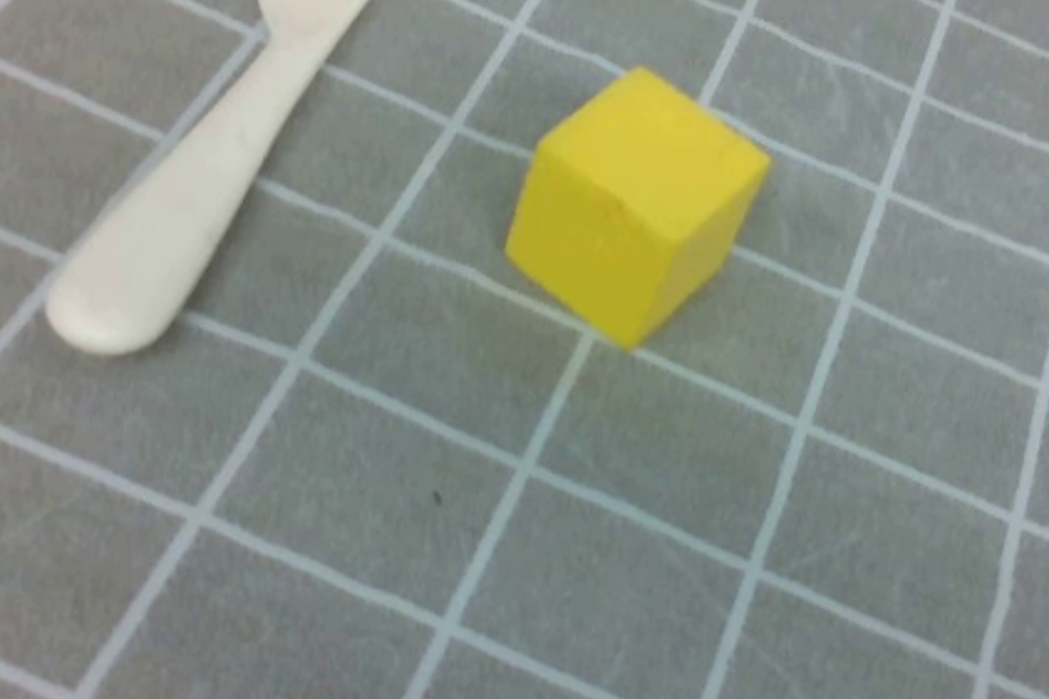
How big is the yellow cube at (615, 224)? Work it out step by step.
Real size ≈ 4.8 cm
Endpoints: (561, 299), (700, 109)
Apparent size = sqrt((700 - 561)^2 + (299 - 109)^2) = 235 px
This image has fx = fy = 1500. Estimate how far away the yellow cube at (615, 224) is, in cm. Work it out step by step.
Distance = focal length * real size / apparent size = 1500 * 4.8 / 235 = 30.6 cm
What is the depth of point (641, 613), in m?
0.280
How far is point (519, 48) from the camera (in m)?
0.358
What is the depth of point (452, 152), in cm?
33.3
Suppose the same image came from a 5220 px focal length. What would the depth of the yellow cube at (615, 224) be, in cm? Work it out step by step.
Distance = focal length * real size / apparent size = 5220 * 4.8 / 235 = 106.6 cm
